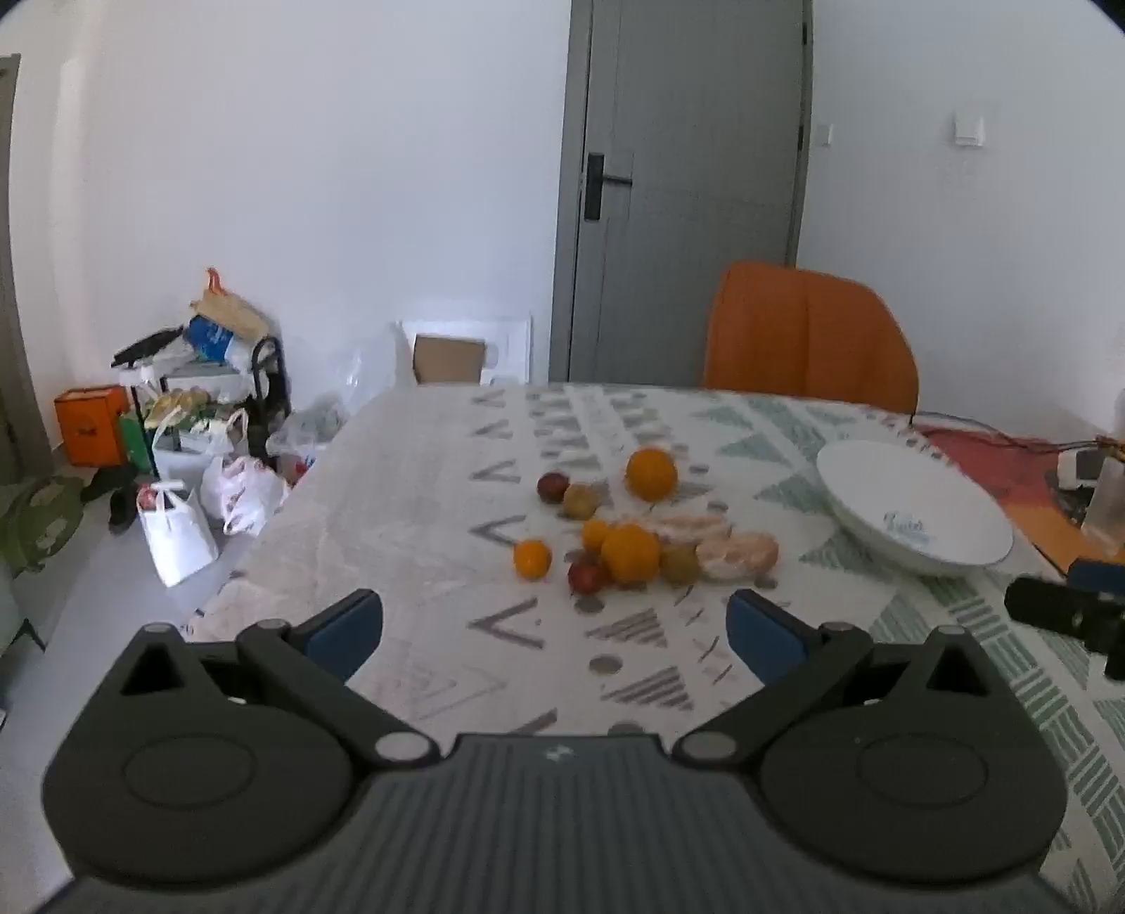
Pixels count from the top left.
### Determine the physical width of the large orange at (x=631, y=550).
~4.0 cm

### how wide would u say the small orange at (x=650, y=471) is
~4.7 cm

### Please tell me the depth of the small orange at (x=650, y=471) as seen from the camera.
~45.9 cm

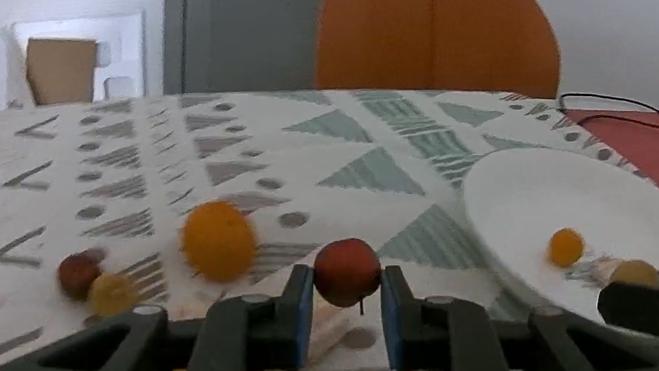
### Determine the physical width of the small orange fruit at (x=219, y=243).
~3.9 cm

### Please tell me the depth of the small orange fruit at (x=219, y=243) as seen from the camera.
~25.3 cm

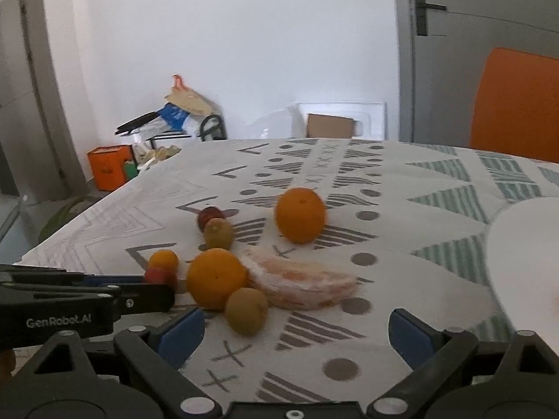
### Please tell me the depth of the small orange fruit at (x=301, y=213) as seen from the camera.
~24.8 cm

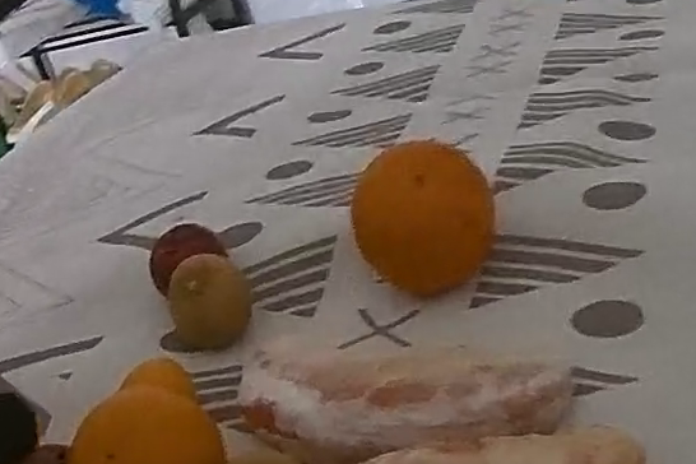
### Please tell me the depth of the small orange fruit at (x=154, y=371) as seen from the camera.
~23.4 cm

